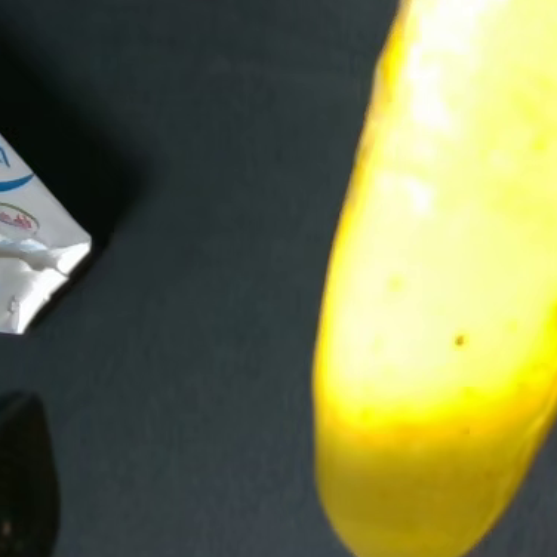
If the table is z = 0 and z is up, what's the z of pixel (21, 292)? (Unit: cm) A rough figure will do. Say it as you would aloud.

Three centimetres

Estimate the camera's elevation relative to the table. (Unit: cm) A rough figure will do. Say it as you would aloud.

Twenty-nine centimetres

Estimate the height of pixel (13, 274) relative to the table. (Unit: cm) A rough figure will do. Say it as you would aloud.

Five centimetres

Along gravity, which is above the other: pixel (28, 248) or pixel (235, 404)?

Pixel (28, 248)

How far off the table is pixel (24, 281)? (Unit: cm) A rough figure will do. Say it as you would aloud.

Four centimetres

